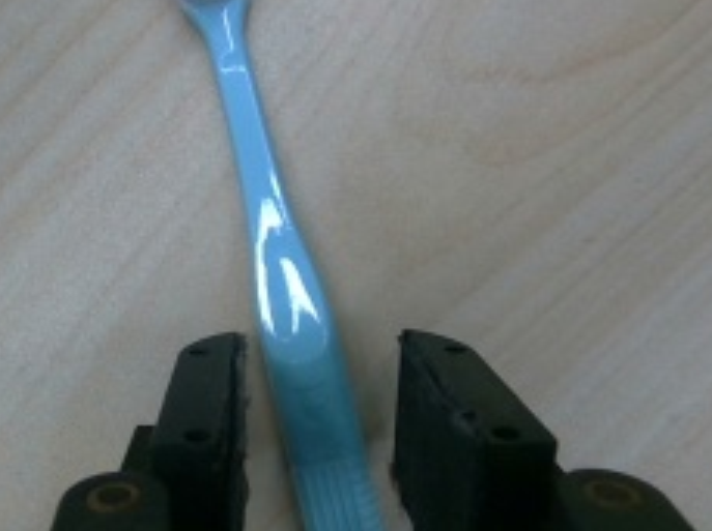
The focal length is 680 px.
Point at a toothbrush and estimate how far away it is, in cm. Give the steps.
Pixel: (296, 327)
Edges: (263, 344), (333, 328)
Size in pixels = √((333 - 263)² + (344 - 328)²) = 72 px
Physical size ≈ 1.2 cm
Distance from the camera = focal length × physical size / size in pixels = 680 × 1.2 / 72 = 11.3 cm
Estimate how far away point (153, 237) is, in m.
0.116
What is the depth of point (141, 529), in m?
0.064
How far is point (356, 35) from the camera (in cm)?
11.3
